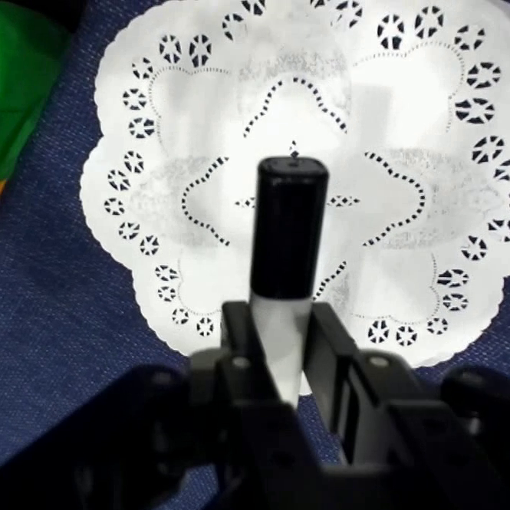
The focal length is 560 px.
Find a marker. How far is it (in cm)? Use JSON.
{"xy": [288, 229], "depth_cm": 15.8}
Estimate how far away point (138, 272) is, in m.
0.345
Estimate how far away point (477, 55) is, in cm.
24.2
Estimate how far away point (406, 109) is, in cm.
26.4
